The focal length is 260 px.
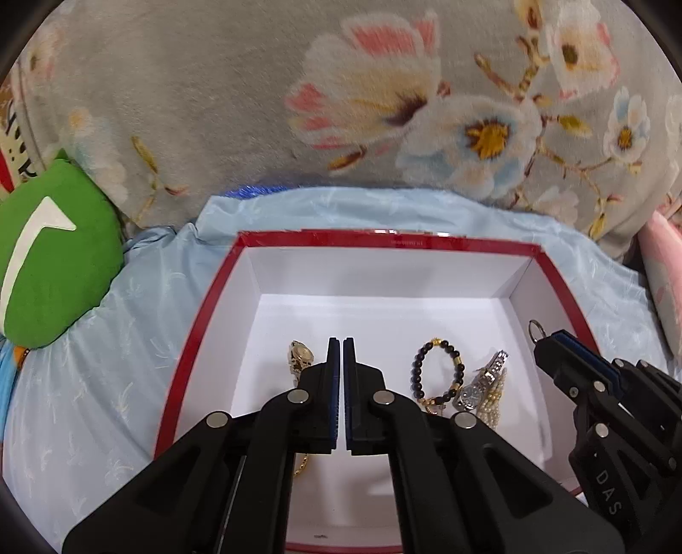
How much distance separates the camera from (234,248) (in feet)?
0.744

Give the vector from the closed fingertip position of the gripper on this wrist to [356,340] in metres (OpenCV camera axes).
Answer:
(0.016, 0.029, 0.128)

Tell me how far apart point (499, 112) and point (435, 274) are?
0.757ft

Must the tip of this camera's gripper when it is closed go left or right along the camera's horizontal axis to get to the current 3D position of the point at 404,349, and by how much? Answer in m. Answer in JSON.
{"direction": "right", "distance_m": 0.064}

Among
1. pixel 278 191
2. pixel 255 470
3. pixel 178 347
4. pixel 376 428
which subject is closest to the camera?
pixel 255 470

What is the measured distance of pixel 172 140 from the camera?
0.260m

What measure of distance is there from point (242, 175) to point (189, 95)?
14.3 cm

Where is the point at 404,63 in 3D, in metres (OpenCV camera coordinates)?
(0.068, -0.229, 0.207)

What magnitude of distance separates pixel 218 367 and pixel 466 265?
259 mm

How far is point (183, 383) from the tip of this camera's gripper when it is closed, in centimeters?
11.1

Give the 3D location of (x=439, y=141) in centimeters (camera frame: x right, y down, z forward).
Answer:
(12.7, -17.5, 29.1)

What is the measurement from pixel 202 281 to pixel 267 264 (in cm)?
10.4

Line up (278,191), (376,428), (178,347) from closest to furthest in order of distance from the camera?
(376,428), (178,347), (278,191)

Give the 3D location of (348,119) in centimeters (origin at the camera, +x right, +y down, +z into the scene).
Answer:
(0.9, -18.6, 27.2)

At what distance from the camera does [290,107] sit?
255mm

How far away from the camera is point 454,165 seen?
320mm

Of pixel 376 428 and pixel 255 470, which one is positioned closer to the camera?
pixel 255 470

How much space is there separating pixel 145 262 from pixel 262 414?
384mm

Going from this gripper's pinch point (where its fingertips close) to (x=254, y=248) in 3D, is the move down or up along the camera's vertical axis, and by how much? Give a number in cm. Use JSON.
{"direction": "up", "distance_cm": 6.3}

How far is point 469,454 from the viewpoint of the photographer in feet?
0.165

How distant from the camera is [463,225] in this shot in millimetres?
321

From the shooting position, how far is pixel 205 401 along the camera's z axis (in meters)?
0.164

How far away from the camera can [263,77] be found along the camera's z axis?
0.219 m

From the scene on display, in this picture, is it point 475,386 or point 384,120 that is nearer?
point 475,386

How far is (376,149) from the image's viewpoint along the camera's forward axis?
30.8 cm

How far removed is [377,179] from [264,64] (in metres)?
0.215

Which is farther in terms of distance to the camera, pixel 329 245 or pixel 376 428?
pixel 329 245
